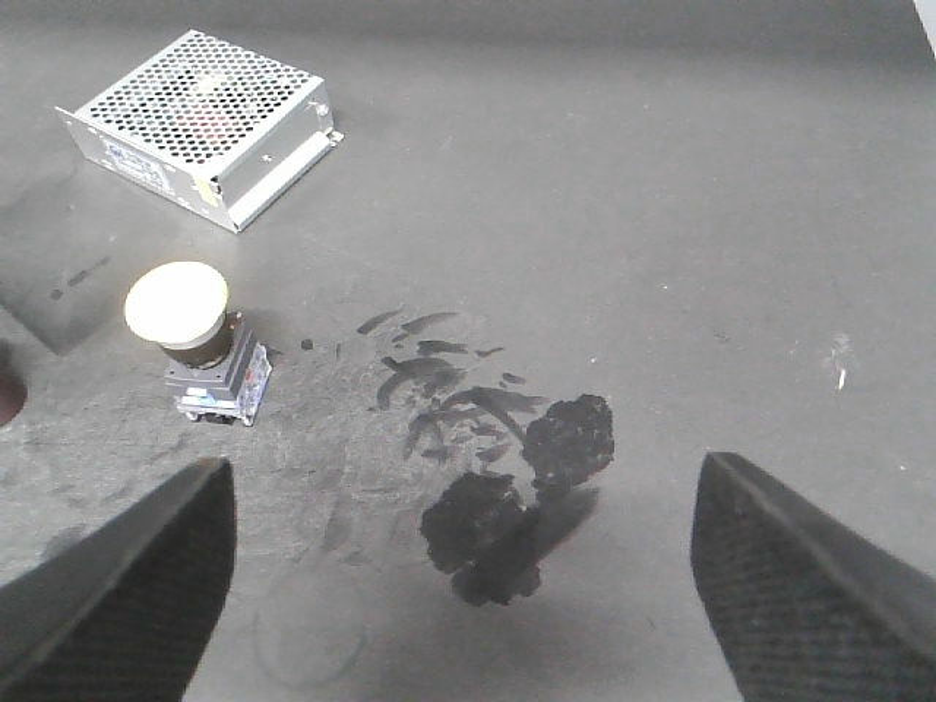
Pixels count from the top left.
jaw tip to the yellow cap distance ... 20.7 cm
